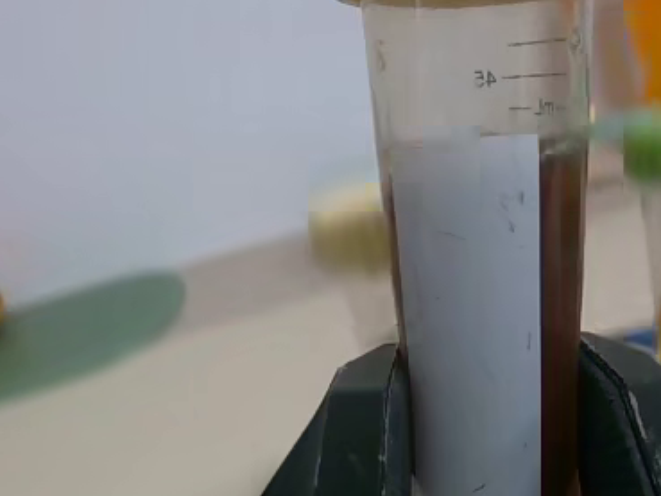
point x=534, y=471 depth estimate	8.2 cm.
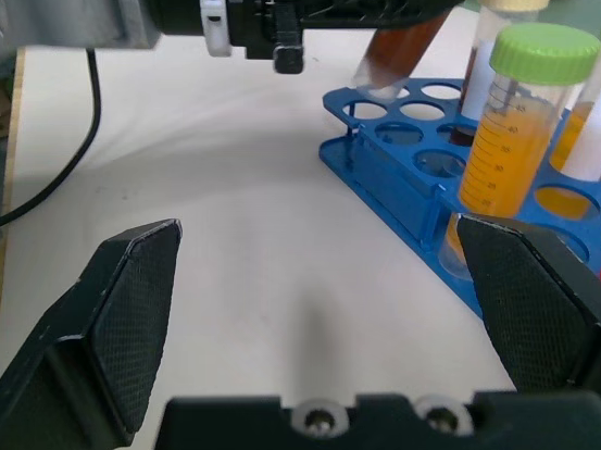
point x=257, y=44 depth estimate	20.2 cm.
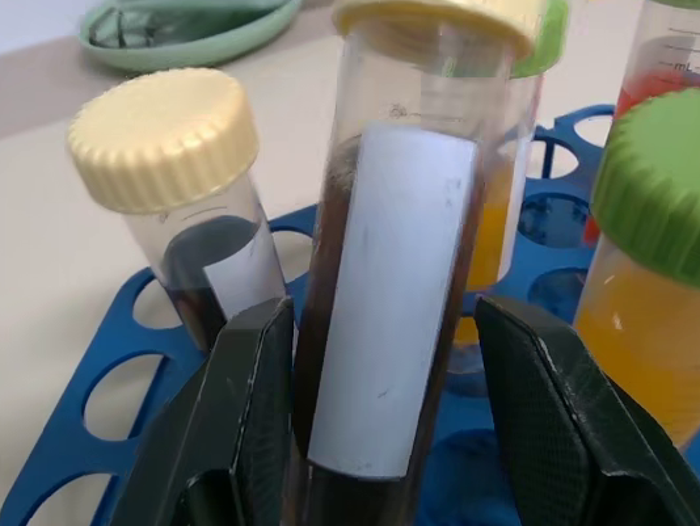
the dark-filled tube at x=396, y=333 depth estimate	8.3 cm.
